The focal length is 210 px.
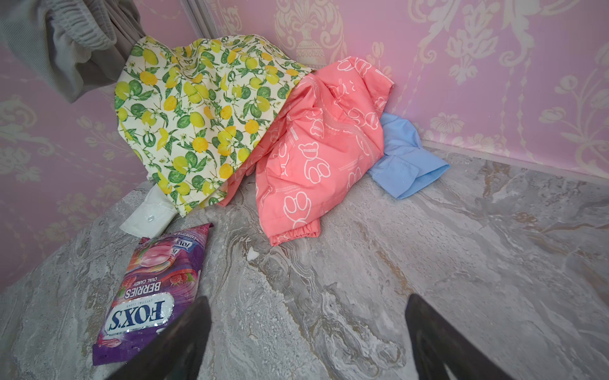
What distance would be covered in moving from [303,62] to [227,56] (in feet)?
0.590

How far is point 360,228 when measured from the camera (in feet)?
1.030

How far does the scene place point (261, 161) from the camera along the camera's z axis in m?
0.406

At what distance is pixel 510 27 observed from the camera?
10.21 inches

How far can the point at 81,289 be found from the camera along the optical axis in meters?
0.353

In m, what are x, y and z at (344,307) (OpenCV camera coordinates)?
(0.046, 0.137, 0.254)

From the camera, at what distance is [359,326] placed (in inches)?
9.42

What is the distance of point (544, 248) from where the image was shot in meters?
0.248

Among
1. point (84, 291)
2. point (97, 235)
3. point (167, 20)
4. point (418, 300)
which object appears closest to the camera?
point (418, 300)

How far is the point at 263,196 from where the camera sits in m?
0.333

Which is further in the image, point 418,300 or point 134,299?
point 134,299

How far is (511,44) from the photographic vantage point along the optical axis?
268 millimetres

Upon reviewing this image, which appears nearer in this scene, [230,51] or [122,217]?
[230,51]

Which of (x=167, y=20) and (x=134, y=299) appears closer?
(x=134, y=299)

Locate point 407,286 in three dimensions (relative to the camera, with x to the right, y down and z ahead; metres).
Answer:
(0.120, 0.113, 0.255)

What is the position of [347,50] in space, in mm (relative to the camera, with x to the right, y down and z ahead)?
(78, -235, 399)

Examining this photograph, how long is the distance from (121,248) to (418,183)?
0.530 meters

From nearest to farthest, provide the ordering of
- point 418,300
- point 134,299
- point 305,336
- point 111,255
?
point 418,300
point 305,336
point 134,299
point 111,255

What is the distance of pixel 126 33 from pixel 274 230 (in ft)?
1.097

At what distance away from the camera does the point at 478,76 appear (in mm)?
308

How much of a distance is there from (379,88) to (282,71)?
0.174 meters

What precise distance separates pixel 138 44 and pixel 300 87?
0.803ft

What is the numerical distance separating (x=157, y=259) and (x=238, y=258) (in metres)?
0.117
